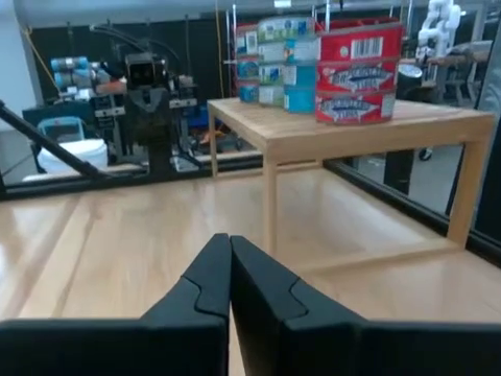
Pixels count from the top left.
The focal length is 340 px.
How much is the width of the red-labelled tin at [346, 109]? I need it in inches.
1.2 in
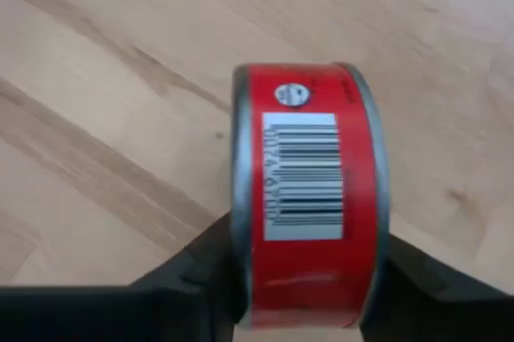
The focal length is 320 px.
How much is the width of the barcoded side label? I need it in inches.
0.7 in
